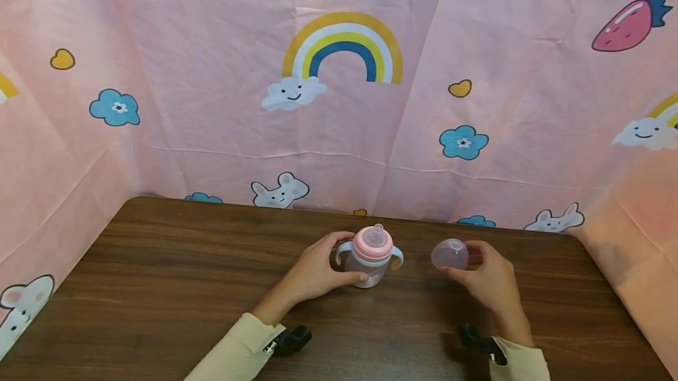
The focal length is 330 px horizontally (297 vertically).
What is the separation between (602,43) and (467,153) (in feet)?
0.820

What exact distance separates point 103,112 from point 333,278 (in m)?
0.510

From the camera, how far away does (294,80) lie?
0.488 meters

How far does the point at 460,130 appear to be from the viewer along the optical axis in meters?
0.549

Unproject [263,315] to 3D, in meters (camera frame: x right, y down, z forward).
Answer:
(-0.101, 0.186, 0.452)

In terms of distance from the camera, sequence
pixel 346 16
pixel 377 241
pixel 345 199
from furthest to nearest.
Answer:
pixel 345 199
pixel 377 241
pixel 346 16

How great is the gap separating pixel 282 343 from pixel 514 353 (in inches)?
12.13

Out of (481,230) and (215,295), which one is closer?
(215,295)

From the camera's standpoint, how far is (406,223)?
72.9 cm

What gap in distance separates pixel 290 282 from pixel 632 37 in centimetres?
60.3

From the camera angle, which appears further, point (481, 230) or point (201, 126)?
point (481, 230)

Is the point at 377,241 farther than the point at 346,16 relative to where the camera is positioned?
Yes

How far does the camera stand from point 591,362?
21.74 inches

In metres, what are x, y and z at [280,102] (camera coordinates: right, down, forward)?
(-0.094, -0.158, 0.514)

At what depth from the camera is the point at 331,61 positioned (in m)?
0.485

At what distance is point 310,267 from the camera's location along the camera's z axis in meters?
0.489

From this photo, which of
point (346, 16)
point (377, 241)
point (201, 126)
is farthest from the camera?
point (201, 126)

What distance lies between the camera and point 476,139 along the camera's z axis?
55.8cm

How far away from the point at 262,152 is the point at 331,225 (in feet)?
0.756

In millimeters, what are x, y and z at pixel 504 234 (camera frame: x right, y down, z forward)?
(374, 108, 741)

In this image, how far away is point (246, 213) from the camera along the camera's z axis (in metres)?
0.709

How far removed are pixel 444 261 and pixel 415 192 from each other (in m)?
0.159

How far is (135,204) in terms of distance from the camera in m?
0.704
